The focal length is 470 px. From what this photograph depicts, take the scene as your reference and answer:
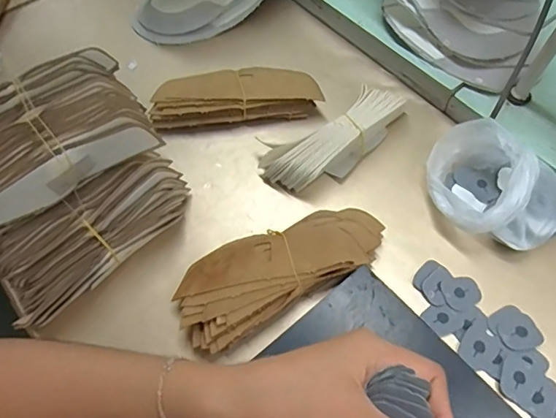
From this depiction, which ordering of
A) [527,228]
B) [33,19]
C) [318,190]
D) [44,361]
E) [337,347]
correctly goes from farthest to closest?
[33,19] → [318,190] → [527,228] → [44,361] → [337,347]

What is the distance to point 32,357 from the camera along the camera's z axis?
0.29 meters

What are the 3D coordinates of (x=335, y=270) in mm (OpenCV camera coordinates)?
(56, 60, 463)

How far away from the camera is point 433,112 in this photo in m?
0.60

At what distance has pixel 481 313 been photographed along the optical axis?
0.47 metres

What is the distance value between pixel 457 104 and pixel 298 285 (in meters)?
0.31

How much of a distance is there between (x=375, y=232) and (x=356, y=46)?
293 millimetres

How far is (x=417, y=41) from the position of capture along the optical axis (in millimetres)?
593

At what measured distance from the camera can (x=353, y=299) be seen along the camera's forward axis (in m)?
0.46

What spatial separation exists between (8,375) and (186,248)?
242 millimetres

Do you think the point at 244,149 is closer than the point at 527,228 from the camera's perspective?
No

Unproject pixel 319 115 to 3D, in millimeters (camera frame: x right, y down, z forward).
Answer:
(52, -119, 600)

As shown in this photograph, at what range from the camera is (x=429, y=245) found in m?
0.51

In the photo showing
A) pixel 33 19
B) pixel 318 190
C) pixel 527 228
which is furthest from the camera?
pixel 33 19

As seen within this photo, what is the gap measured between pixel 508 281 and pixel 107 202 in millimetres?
420

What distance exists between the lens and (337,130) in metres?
0.52

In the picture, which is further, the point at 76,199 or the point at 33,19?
the point at 33,19

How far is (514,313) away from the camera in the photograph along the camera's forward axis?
0.47 meters

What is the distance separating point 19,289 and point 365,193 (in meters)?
0.39

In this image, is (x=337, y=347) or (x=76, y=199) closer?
(x=337, y=347)

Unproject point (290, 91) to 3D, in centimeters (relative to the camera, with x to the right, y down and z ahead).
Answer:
(1.5, -14.3, 57.5)

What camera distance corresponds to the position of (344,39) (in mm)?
657

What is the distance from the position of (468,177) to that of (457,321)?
0.556 ft
